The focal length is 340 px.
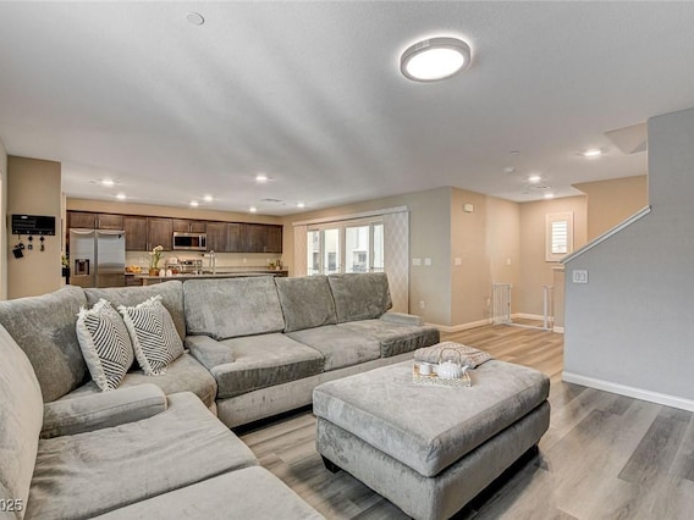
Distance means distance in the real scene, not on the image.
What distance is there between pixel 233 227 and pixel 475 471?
804 centimetres

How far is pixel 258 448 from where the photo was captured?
7.19ft

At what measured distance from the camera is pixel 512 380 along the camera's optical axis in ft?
6.60

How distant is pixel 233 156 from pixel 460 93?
2648 millimetres

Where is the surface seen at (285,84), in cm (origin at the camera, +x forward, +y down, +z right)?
(237, -121, -43)

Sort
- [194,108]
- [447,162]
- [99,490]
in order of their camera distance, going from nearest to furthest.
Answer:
1. [99,490]
2. [194,108]
3. [447,162]

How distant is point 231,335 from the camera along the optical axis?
2.96 meters

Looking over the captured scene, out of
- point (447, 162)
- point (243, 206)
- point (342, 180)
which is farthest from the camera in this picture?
point (243, 206)

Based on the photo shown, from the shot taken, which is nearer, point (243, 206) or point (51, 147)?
point (51, 147)

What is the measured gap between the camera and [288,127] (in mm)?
3146

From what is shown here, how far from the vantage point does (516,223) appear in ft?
23.3

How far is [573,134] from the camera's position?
10.8 feet

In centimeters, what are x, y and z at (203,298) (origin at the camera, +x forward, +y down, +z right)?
(297, 33, -124)

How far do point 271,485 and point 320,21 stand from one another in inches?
79.6

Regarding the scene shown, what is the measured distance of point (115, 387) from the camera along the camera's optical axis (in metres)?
1.84

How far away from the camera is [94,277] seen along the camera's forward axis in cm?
659

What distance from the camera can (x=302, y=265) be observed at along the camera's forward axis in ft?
28.9

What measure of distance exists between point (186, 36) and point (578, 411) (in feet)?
12.3

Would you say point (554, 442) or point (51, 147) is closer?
point (554, 442)

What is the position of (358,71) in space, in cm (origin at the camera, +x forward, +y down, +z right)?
(221, -121, 7)

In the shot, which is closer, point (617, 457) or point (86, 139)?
point (617, 457)

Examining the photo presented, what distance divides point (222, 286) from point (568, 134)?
356 cm

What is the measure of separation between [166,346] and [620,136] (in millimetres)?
4375
